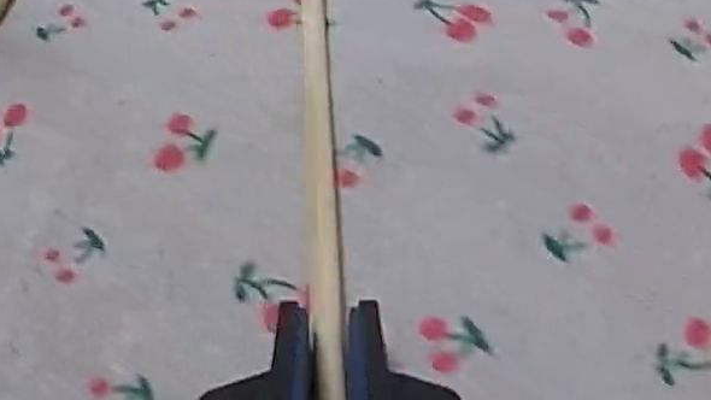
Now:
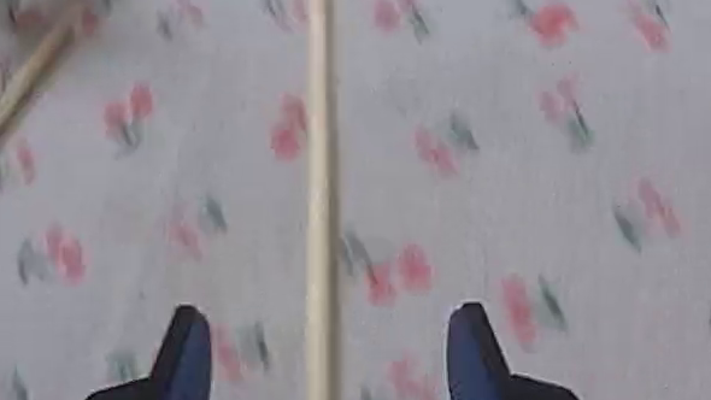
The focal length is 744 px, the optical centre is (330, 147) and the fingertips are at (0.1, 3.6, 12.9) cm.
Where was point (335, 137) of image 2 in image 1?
[225, 152]
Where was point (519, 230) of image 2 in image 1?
[433, 249]
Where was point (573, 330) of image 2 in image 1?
[498, 358]
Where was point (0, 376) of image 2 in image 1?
out of view
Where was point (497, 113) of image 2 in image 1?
[405, 122]
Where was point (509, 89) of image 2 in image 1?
[418, 96]
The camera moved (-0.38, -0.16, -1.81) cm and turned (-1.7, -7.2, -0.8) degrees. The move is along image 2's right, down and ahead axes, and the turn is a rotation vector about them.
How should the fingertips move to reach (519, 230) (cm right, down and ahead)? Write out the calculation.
Same point in image 1: (433, 249)
Lens distortion: too large to triangulate
Depth: about 15.6 cm
Right of the camera = (x - centre x) * depth / focal length = (519 - 330) * 15.6 / 744 = 4.0 cm
Down from the camera = (y - centre y) * depth / focal length = (230 - 147) * 15.6 / 744 = 1.7 cm
Offset = (right, down, depth) - fingertips = (4.0, 1.7, 15.6) - (0.1, 3.6, 12.9) = (3.9, -1.9, 2.7) cm
Between the fingers? no
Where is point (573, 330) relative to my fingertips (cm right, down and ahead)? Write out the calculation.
Same point in image 1: (498, 358)
Lens distortion: too large to triangulate
Depth: about 14.1 cm
Right of the camera: about 4.9 cm
Down from the camera: about 3.7 cm
Offset = (right, down, depth) - fingertips = (4.9, 3.7, 14.1) - (0.1, 3.6, 12.9) = (4.8, 0.1, 1.2) cm
Between the fingers? maybe
